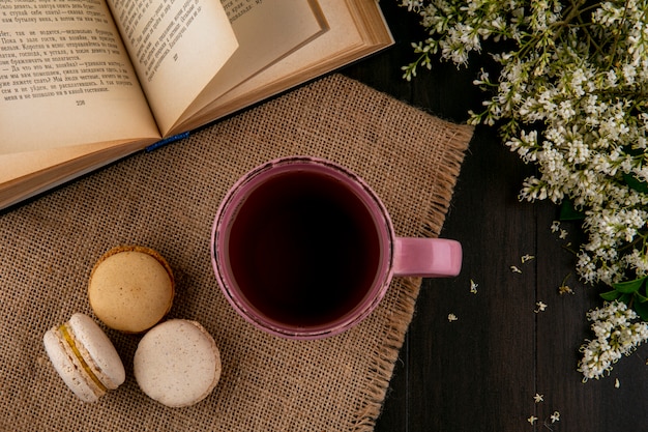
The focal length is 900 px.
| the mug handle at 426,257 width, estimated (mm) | 17 |
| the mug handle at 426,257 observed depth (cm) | 40.7 |
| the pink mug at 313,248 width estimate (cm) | 8.4 |
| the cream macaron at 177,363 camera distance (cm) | 47.0 |
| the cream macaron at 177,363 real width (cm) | 4.6 |
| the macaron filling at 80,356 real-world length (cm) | 4.1 |
